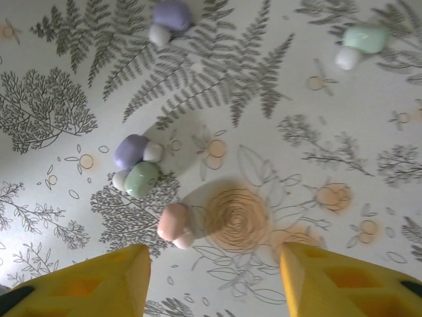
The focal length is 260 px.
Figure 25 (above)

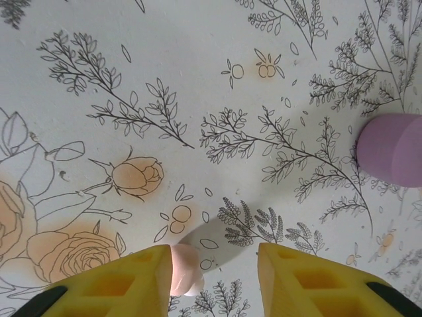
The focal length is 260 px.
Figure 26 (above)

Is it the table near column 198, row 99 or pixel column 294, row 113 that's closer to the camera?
The table near column 198, row 99, I think.
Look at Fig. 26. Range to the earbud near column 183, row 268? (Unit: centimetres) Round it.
Close to 11 cm.
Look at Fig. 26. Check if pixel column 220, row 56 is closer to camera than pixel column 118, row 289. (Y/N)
N
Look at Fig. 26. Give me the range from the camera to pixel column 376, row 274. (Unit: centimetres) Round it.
Estimated at 20 cm.
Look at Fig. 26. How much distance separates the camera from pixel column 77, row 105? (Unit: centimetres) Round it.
About 8 cm from the camera.
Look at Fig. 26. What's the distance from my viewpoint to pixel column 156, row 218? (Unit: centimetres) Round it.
Estimated at 11 cm.
